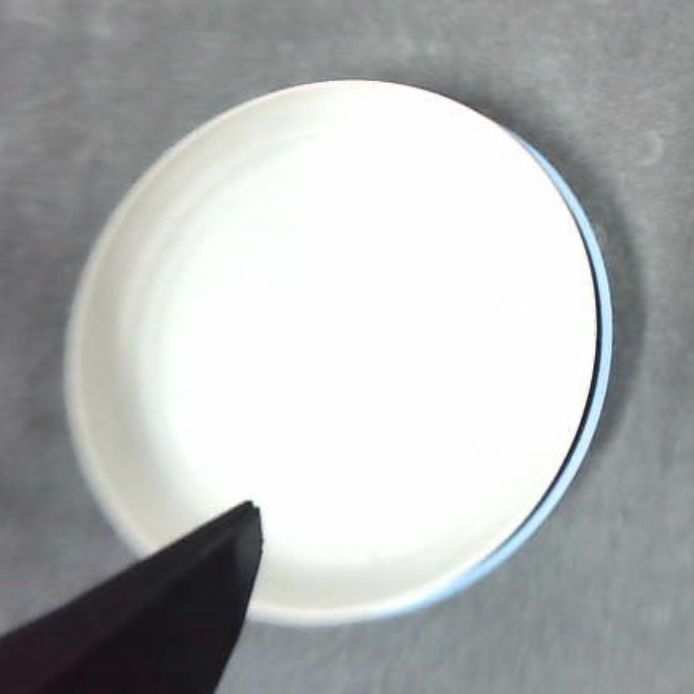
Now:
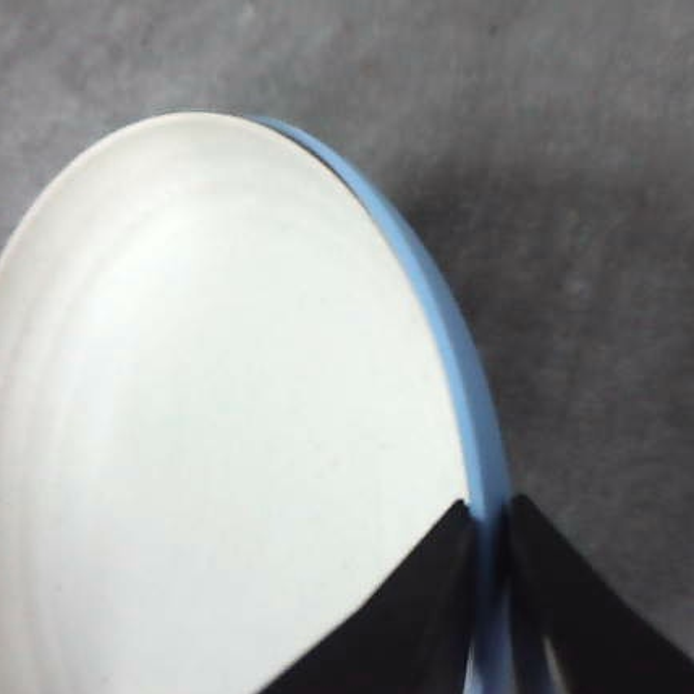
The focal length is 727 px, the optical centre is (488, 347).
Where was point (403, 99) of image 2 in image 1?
out of view
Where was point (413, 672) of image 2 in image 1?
on the gripper
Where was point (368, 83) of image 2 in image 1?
out of view
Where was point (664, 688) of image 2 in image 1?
on the gripper
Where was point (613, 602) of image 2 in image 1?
on the gripper
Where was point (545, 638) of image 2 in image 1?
on the gripper
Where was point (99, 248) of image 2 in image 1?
out of view
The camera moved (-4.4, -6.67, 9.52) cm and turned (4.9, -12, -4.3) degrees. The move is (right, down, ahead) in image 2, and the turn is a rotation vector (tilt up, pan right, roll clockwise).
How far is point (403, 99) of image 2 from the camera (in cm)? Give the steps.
Match in image 1: out of view, so can't triangulate
Depth by eye ~ 32.9 cm
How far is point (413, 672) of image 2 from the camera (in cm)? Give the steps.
Match in image 1: it moves with the camera, so can't triangulate
Depth by eye ~ 7.4 cm
